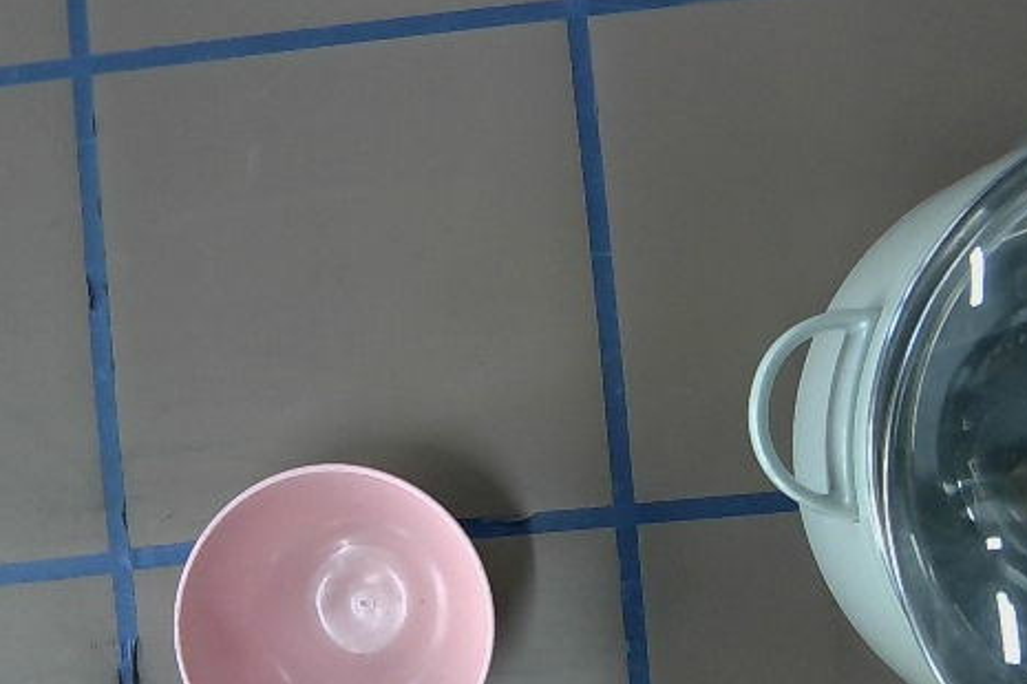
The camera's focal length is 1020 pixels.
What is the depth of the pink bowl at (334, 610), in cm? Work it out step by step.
Physical size ≈ 13.4 cm
Opposite edges: (185, 565), (481, 682)
Apparent size = √((481 − 185)² + (682 − 565)²) = 318 px
Depth = focal length × physical size / apparent size = 1020 × 13.4 / 318 = 43.0 cm
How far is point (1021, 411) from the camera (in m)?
0.422
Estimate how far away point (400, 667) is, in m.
0.465
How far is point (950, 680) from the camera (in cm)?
33.3
